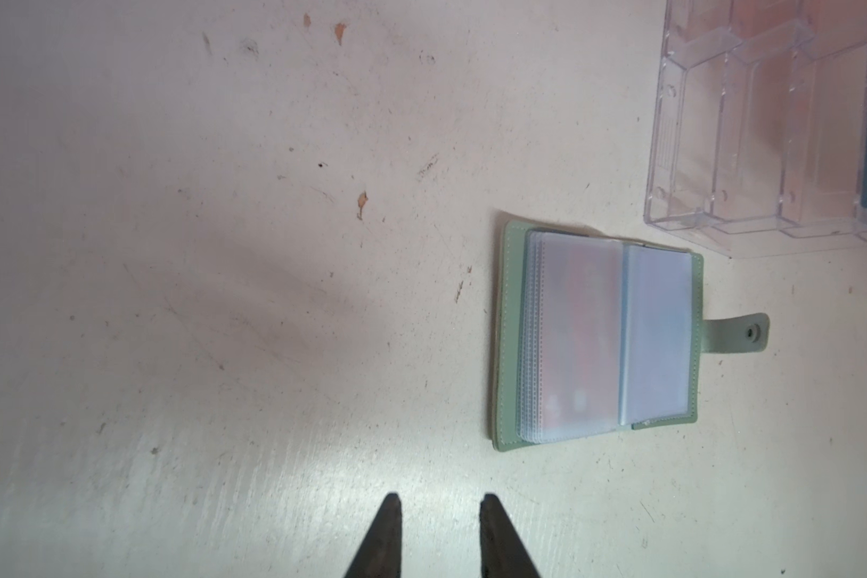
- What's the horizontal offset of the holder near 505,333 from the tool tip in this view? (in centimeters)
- Right by 3.3 cm.
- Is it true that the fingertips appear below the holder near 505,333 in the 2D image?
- Yes.
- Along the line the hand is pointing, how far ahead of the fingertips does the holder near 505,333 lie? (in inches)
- ~3.5 in.
